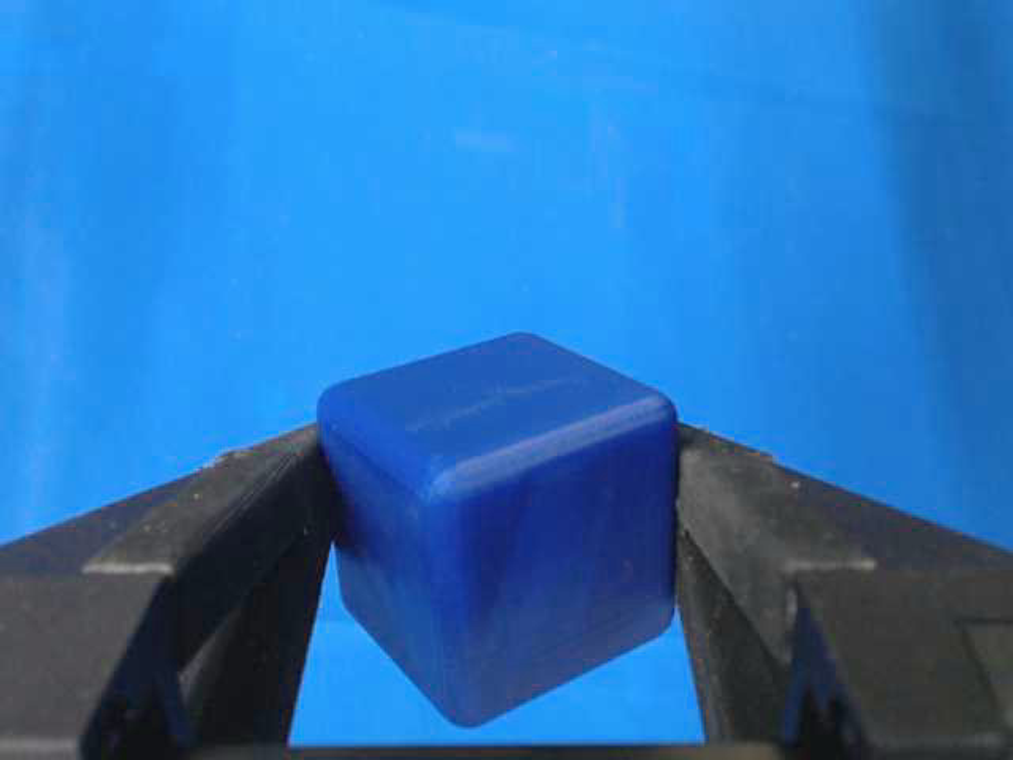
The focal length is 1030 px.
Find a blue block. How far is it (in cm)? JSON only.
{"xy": [504, 467], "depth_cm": 12.1}
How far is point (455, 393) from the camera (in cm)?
13.8
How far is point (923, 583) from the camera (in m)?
0.08
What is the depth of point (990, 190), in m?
0.51
